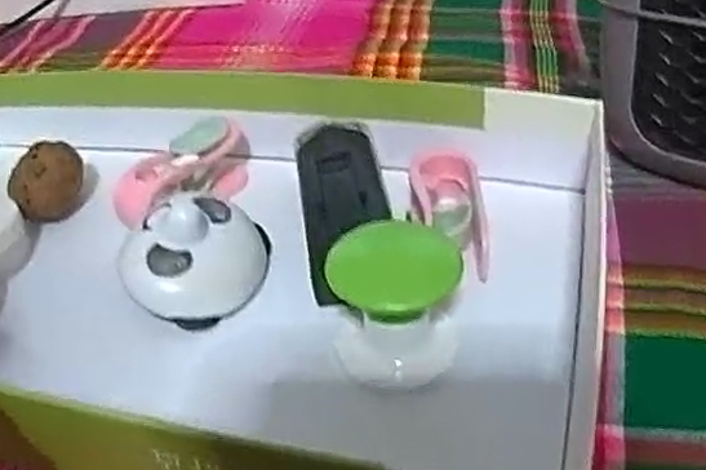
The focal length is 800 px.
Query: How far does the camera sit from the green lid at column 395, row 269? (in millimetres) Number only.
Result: 188
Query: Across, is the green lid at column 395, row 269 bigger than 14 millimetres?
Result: yes
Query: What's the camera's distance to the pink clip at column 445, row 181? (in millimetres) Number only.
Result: 239
